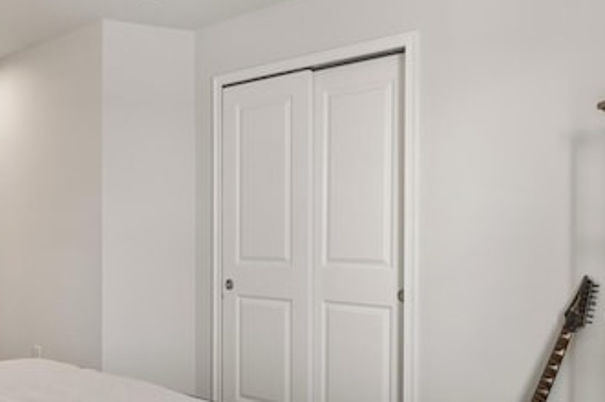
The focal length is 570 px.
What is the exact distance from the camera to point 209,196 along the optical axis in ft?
11.5

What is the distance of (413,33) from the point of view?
271 centimetres

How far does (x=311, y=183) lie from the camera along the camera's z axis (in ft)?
10.00

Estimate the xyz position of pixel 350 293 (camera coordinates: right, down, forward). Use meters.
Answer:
(0.25, 0.48, 2.90)

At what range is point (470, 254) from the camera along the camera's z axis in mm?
2486

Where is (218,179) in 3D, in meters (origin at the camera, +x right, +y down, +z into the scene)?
(-0.51, -0.12, 3.45)

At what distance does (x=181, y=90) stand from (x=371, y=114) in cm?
136

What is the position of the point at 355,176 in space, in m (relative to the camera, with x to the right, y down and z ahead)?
(0.27, -0.12, 2.91)

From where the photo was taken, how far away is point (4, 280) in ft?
13.0

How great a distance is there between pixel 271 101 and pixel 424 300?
142 centimetres

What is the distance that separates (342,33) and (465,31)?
0.66 m

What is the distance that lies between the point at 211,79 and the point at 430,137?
4.99 ft

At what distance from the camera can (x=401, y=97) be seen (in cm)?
278

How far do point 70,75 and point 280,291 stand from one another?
192cm

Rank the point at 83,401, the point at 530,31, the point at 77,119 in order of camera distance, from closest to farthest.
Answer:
the point at 83,401 < the point at 530,31 < the point at 77,119

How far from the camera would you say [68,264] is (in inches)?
138

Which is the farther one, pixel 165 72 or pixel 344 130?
pixel 165 72

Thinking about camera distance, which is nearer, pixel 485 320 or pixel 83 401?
pixel 83 401

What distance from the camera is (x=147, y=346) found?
3382mm

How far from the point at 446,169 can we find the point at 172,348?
6.55 ft

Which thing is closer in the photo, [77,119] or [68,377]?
[68,377]

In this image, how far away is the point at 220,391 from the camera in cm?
335

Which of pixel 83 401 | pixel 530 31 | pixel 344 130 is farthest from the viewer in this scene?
pixel 344 130
